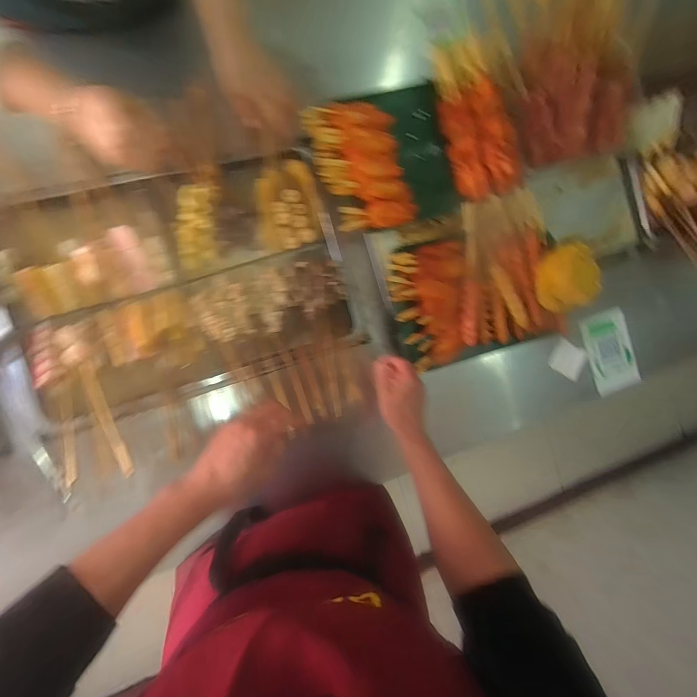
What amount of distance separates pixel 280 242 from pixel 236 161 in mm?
157

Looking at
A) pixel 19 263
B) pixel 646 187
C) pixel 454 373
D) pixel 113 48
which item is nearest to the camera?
pixel 19 263

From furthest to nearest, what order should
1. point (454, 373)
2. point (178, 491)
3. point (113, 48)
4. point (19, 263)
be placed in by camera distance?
point (454, 373), point (113, 48), point (19, 263), point (178, 491)

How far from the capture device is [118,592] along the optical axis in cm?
28.9

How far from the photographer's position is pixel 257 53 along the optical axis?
0.512 metres

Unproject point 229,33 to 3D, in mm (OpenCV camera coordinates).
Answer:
(-180, -478, 487)

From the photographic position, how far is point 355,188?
576mm

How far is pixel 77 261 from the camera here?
22.22 inches

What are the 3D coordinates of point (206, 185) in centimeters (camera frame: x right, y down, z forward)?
(-26.0, -29.8, 58.7)

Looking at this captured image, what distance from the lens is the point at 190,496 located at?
35.0cm

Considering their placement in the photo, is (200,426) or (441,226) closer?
(200,426)

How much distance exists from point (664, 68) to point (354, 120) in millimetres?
766

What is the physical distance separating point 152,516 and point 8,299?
51.5cm

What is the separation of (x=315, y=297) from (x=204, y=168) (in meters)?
0.303

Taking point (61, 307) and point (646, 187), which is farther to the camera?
point (646, 187)

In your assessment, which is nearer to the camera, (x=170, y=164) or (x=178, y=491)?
(x=178, y=491)

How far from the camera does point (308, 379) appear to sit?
1.939 ft

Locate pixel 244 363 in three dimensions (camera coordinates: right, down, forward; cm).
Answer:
(-19.6, 2.8, 60.5)

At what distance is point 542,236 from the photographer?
0.690m

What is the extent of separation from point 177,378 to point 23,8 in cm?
63.5

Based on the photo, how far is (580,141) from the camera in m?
0.653

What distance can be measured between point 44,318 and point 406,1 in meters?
0.904

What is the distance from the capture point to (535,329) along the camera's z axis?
2.280 ft
